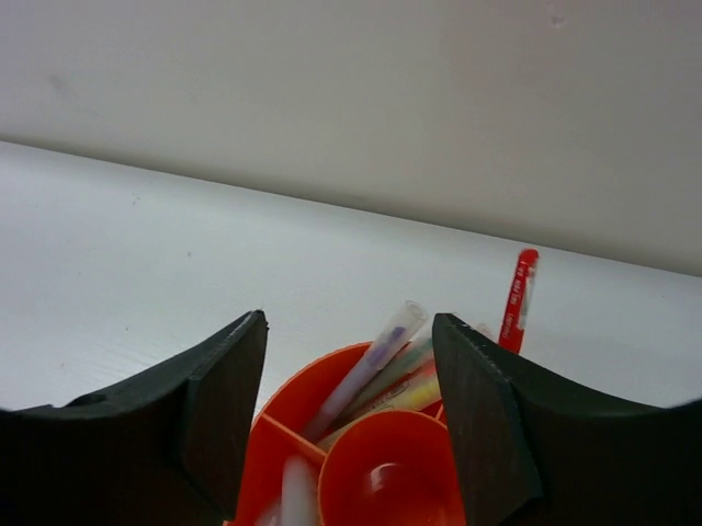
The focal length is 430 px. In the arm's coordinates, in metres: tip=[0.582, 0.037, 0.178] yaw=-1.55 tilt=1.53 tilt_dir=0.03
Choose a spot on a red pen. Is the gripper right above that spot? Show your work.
Red pen: pixel (518, 299)
Where the gripper would land: (355, 420)
Gap right in the picture ~ 0.126 m
Gap up in the picture ~ 0.112 m
Picture right, in the arm's axes = (cos(yaw), sin(yaw)) = (cos(-1.55), sin(-1.55)) = (0.021, -1.000)
Picture up, in the arm's axes = (-sin(yaw), cos(yaw)) = (1.000, 0.021)
Move = gap right * picture right + gap up * picture up = 0.126 * (0.021, -1.000) + 0.112 * (1.000, 0.021) = (0.115, -0.124) m
Goal = tip + move = (0.582, 0.037) + (0.115, -0.124) = (0.697, -0.087) m
Length of the move = sqrt(0.115**2 + (-0.124)**2) = 0.169 m
Lined up (within 0.02 m)? 0.169 >= 0.02, so no
